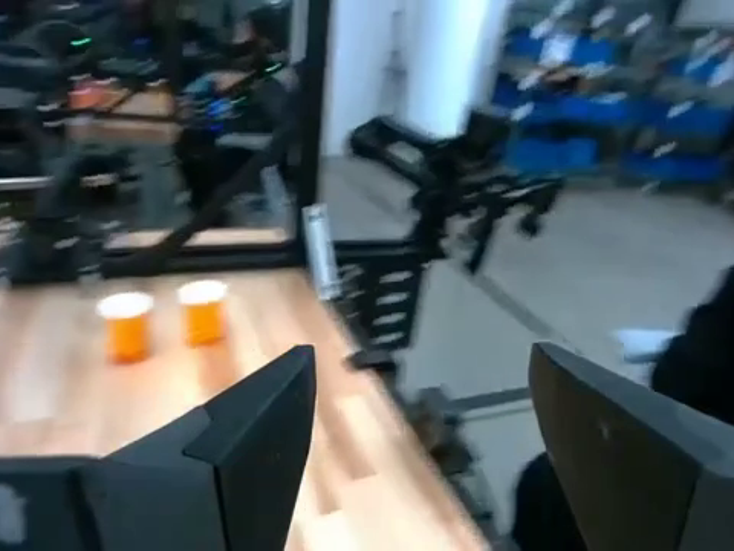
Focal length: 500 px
1. Pixel (652, 407) and pixel (387, 26): which of them is farther from the lens?
Between pixel (652, 407) and pixel (387, 26), the one lying at greater depth is pixel (387, 26).
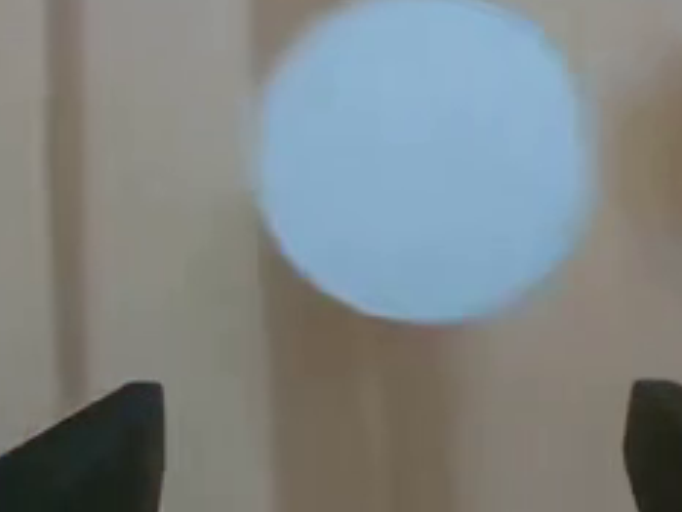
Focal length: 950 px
2. Pixel (379, 197) and pixel (54, 261): which of them is farther from the lens?
Between pixel (379, 197) and pixel (54, 261), the one lying at greater depth is pixel (54, 261).
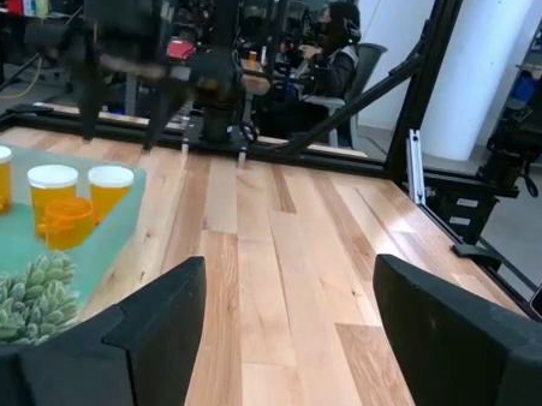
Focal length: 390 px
3. Pixel (35, 369) and pixel (492, 51): which of them is farther from the lens?
Between pixel (35, 369) and pixel (492, 51), the one lying at greater depth is pixel (492, 51).
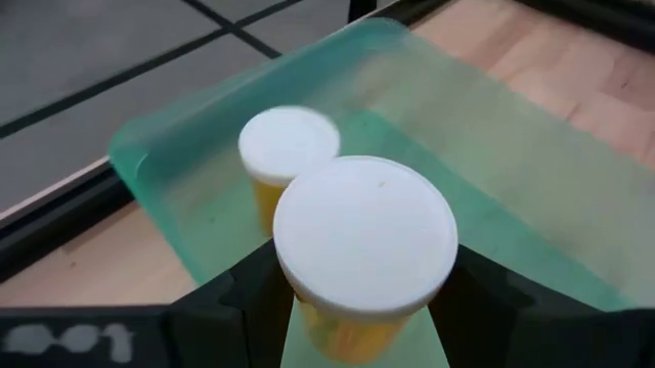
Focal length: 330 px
4. Pixel (532, 204) and pixel (166, 20): which of them is farther from the lens?
Between pixel (532, 204) and pixel (166, 20), the one lying at greater depth is pixel (166, 20).
